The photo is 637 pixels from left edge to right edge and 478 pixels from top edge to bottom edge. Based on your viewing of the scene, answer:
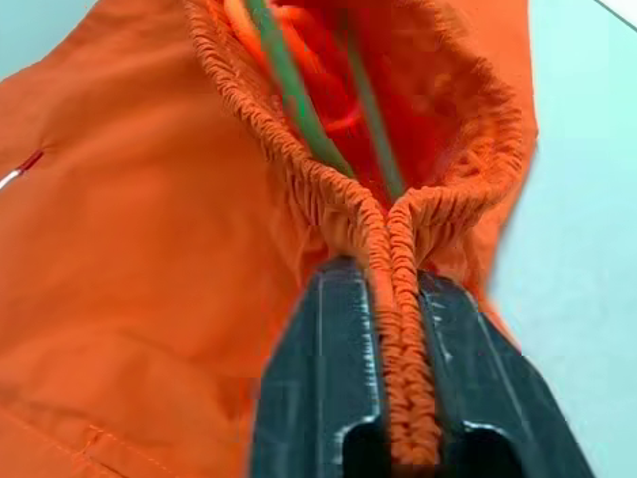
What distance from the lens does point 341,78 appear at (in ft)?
0.47

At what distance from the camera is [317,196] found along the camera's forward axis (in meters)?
0.10

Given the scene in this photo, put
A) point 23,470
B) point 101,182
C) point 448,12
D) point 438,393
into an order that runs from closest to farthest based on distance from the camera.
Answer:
1. point 438,393
2. point 448,12
3. point 23,470
4. point 101,182

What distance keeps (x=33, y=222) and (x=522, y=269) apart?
0.633 ft

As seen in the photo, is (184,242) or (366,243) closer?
(366,243)

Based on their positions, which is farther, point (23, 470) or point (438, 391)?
point (23, 470)

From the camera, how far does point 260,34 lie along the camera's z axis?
0.13m

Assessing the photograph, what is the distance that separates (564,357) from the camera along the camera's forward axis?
19.7cm

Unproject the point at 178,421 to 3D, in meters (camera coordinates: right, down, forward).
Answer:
(-0.044, 0.057, 0.168)

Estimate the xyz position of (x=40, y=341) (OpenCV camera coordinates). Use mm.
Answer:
(-95, 35, 187)

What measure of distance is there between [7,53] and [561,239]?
26.9 cm

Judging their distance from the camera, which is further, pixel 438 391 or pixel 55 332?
pixel 55 332

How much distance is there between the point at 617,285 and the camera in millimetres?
211

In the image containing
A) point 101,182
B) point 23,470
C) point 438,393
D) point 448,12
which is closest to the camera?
point 438,393

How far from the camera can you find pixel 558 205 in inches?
8.80

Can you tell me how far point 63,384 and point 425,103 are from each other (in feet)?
0.47

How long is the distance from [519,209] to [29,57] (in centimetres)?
23.7

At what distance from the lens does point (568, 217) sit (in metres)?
0.22

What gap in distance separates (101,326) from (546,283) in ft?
0.55

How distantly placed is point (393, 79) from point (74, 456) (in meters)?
0.15

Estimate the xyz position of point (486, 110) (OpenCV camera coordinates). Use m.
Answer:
(0.037, -0.028, 0.117)

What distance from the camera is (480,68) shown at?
0.12 metres

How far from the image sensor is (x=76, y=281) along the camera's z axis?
0.20m
